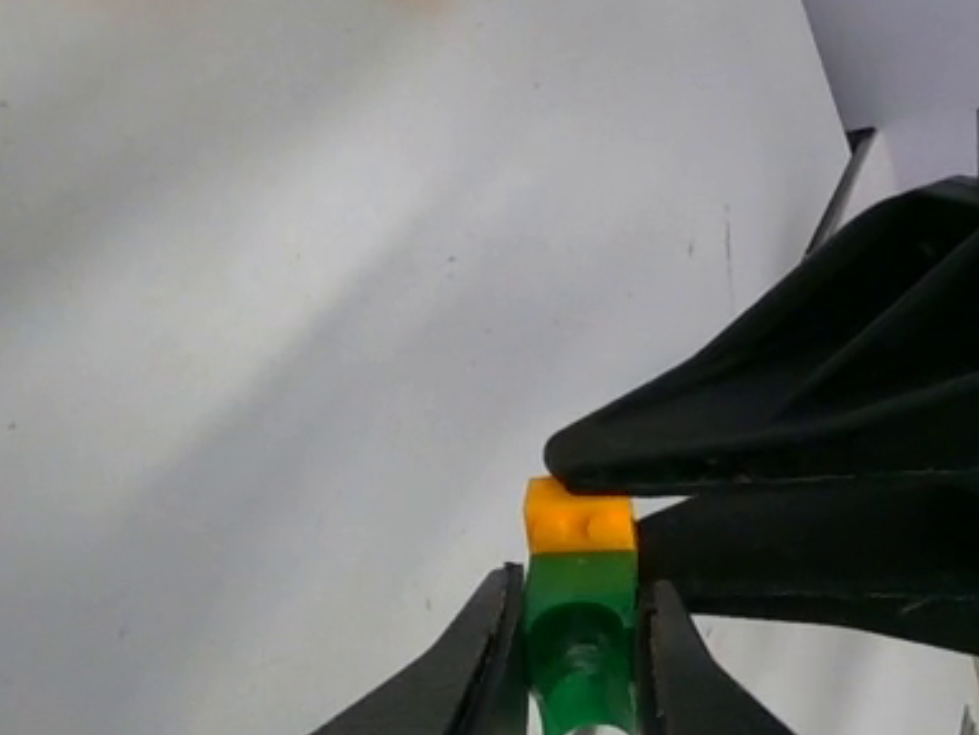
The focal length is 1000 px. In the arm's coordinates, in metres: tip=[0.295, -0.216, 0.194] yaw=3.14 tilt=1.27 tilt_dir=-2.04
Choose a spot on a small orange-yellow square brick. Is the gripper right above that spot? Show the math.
Small orange-yellow square brick: pixel (568, 522)
Where the gripper would land: (16, 596)
Gap right in the picture ≈ -0.004 m
Gap up in the picture ≈ 0.011 m
Picture right, in the arm's axes = (cos(yaw), sin(yaw)) = (cos(3.14), sin(3.14)) = (-1.000, 0.002)
Picture up, in the arm's axes = (-sin(yaw), cos(yaw)) = (-0.002, -1.000)
Move = gap right × picture right + gap up × picture up = -0.004 × (-1.000, 0.002) + 0.011 × (-0.002, -1.000) = (0.004, -0.011) m
Goal = tip + move = (0.295, -0.216) + (0.004, -0.011) = (0.299, -0.227) m
Distance to move = √(0.004² + (-0.011)²) = 0.012 m
Lined up (within 0.02 m)? 0.012 < 0.02, so yes
